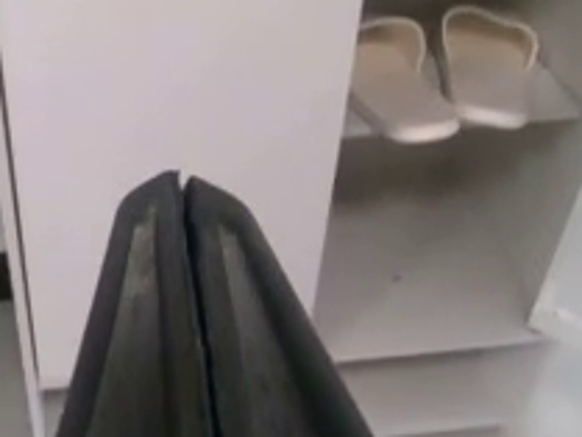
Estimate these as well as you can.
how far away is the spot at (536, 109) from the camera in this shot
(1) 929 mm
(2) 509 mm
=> (1)
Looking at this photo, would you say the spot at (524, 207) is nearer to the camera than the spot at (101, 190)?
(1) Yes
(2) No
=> (2)
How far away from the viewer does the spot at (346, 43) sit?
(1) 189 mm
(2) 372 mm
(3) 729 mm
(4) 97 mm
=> (3)
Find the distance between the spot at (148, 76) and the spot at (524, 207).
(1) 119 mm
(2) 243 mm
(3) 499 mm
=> (3)
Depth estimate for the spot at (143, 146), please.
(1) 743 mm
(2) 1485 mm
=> (1)
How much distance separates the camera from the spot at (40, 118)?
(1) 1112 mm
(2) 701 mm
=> (2)
